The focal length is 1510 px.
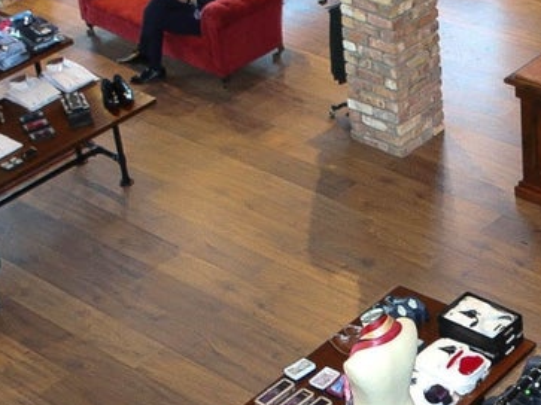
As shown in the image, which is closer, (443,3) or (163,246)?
(163,246)

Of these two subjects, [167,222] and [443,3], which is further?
[443,3]

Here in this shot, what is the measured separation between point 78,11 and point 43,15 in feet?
0.87

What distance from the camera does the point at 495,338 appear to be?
6.29m

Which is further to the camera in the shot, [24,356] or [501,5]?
[501,5]

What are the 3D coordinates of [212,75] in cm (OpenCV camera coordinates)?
(-40, -90, 1086)

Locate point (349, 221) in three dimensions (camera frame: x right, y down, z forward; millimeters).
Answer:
(470, 110, 9025)

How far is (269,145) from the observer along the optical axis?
9940mm

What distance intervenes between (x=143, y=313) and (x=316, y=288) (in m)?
0.95

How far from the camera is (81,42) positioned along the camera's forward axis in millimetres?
11530

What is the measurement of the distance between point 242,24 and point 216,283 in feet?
8.30

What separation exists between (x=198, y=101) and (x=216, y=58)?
1.05 feet

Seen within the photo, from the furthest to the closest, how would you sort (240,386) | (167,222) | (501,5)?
(501,5)
(167,222)
(240,386)

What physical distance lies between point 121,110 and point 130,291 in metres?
1.15

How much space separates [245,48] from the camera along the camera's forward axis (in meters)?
10.6

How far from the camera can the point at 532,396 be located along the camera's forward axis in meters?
5.72

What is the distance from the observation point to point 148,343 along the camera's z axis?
817 centimetres

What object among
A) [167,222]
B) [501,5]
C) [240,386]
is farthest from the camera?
[501,5]

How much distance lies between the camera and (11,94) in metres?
9.24

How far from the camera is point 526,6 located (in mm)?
11391

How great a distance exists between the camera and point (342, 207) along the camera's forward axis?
9.17m

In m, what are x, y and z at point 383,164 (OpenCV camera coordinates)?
(0.72, -0.24, 9.58)

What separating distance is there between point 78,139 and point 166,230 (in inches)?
29.8
